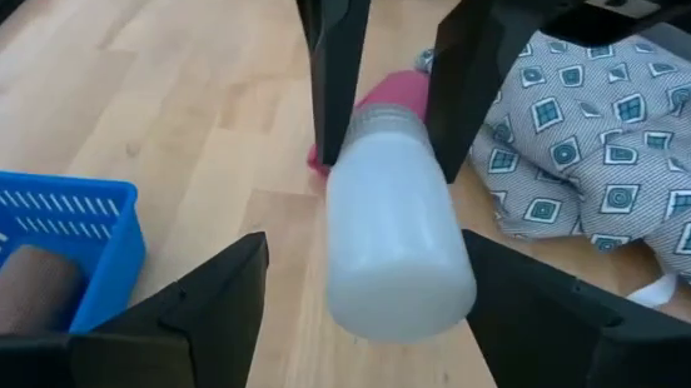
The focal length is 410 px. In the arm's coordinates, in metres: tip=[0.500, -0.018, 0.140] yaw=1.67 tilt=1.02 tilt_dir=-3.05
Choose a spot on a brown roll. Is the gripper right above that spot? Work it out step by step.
Brown roll: pixel (26, 304)
Where the gripper would land: (358, 244)
Gap right in the image ≈ -0.155 m
Gap up in the image ≈ 0.018 m, ignoring height (the point only appears below the landing spot because of the viewpoint)
Image right, in the arm's axes = (cos(yaw), sin(yaw)) = (cos(1.67), sin(1.67)) = (-0.099, 0.995)
Image up, in the arm's axes = (-sin(yaw), cos(yaw)) = (-0.995, -0.099)
Move = gap right * image right + gap up * image up = -0.155 * (-0.099, 0.995) + 0.018 * (-0.995, -0.099) = (-0.003, -0.156) m
Goal = tip + move = (0.500, -0.018) + (-0.003, -0.156) = (0.497, -0.174) m
Distance to move = sqrt((-0.003)^2 + (-0.156)^2) = 0.156 m
Lined up (within 0.02 m)? 0.156 >= 0.02, so no
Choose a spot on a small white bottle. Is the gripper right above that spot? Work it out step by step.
Small white bottle: pixel (402, 285)
Where the gripper would land: (358, 244)
Gap right in the image ≈ 0.007 m
Gap up in the image ≈ -0.021 m
Image right, in the arm's axes = (cos(yaw), sin(yaw)) = (cos(1.67), sin(1.67)) = (-0.099, 0.995)
Image up, in the arm's axes = (-sin(yaw), cos(yaw)) = (-0.995, -0.099)
Move = gap right * image right + gap up * image up = 0.007 * (-0.099, 0.995) + (-0.021) * (-0.995, -0.099) = (0.020, 0.009) m
Goal = tip + move = (0.500, -0.018) + (0.020, 0.009) = (0.520, -0.009) m
Distance to move = sqrt(0.020^2 + 0.009^2) = 0.022 m
Lined up (within 0.02 m)? 0.022 >= 0.02, so no
